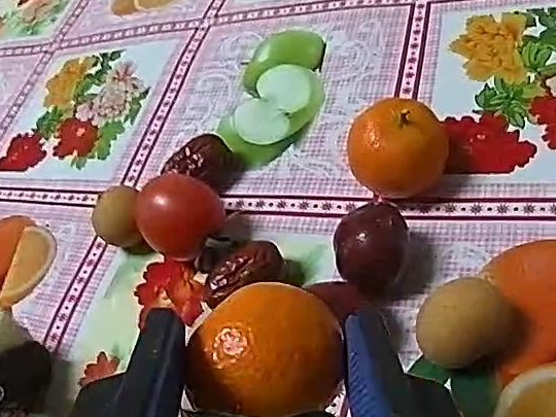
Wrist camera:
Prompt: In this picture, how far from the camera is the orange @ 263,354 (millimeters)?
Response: 109 millimeters.

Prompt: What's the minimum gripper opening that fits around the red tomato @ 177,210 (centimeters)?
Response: 3.1 centimeters.

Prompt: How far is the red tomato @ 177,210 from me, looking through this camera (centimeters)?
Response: 23.0 centimeters.

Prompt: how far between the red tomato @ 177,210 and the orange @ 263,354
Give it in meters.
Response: 0.125 meters.

